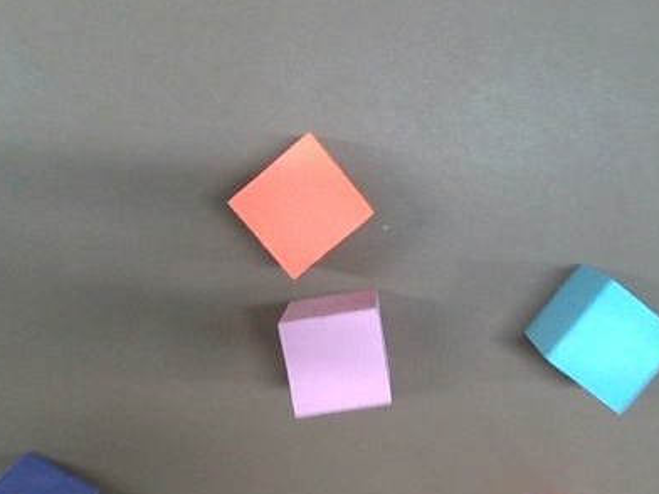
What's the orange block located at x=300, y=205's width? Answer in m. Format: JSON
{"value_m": 0.060}

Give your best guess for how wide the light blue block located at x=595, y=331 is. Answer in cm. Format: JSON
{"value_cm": 7.7}

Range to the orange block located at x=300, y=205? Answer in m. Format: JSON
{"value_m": 0.370}

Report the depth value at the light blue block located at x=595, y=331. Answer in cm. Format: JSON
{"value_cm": 38.1}

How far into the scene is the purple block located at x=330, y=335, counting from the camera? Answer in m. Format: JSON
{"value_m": 0.380}

